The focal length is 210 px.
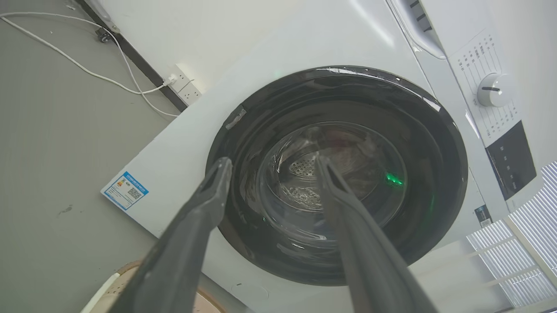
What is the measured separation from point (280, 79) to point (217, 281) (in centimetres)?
61.7

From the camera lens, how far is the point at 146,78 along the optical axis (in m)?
1.03

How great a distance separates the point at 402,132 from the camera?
0.36m

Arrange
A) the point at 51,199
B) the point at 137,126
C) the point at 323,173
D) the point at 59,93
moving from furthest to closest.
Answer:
the point at 137,126
the point at 59,93
the point at 51,199
the point at 323,173

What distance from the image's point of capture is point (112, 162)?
24.68 inches

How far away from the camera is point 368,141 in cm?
40.6

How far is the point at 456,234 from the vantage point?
48.8 cm

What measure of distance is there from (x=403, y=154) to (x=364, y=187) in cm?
12.3

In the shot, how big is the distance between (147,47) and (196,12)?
0.30 meters

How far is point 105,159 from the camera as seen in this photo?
2.002 ft

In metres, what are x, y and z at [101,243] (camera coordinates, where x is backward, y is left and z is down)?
(-0.482, 0.410, 0.217)

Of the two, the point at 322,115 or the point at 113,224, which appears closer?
the point at 322,115

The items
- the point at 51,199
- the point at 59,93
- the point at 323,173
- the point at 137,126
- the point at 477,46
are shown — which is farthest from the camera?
the point at 137,126

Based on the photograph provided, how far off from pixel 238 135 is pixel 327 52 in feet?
0.65

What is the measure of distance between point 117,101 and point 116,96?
0.109 feet

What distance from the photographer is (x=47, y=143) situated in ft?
1.67

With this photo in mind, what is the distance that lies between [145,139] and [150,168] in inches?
14.98

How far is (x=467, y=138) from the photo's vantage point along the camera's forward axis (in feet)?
1.29

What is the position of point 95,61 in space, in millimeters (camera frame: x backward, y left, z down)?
(-812, 716, -351)

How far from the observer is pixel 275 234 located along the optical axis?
498 mm

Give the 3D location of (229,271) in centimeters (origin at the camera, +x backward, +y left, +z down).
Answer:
(-60.7, 13.8, 34.8)

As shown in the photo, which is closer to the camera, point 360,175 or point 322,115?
point 322,115

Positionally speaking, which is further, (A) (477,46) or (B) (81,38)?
(B) (81,38)
